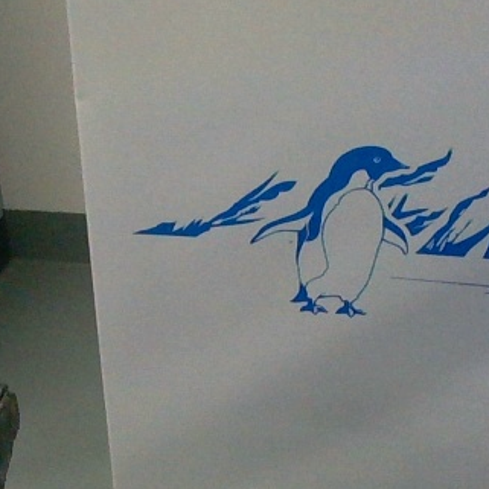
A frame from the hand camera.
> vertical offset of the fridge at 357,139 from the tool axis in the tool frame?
3.8cm down
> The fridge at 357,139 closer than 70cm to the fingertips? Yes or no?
yes
